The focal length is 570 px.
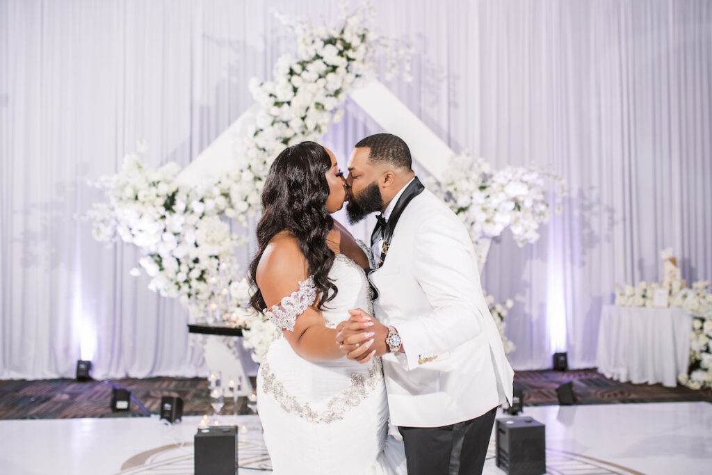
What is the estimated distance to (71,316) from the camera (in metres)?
6.64

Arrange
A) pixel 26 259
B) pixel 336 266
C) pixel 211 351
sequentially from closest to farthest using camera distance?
pixel 336 266 → pixel 211 351 → pixel 26 259

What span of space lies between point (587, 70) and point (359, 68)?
3.90 meters

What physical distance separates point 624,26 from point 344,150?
4041 millimetres

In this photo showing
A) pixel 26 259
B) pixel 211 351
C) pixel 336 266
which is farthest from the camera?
pixel 26 259

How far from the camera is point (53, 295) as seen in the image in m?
6.67

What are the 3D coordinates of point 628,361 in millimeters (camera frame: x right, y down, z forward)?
(2944, 1342, 6152)

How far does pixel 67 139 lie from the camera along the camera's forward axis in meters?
6.71

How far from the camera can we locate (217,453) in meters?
3.34

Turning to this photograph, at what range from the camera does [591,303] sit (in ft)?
23.6

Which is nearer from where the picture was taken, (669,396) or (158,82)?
(669,396)

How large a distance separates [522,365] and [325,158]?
570cm

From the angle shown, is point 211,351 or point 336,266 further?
point 211,351

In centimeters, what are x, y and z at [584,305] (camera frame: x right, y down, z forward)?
(287, 86, 717)

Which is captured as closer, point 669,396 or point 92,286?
point 669,396

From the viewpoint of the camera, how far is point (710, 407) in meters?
5.17

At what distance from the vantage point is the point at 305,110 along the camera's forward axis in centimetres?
480

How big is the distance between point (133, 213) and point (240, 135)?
1.18 m

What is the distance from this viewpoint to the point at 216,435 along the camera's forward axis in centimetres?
334

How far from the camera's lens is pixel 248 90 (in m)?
6.76

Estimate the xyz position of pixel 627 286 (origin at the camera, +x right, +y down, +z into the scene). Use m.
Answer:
(2.98, 0.53, 6.25)

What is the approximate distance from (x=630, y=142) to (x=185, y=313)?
591cm

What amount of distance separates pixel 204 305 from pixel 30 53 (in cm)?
428
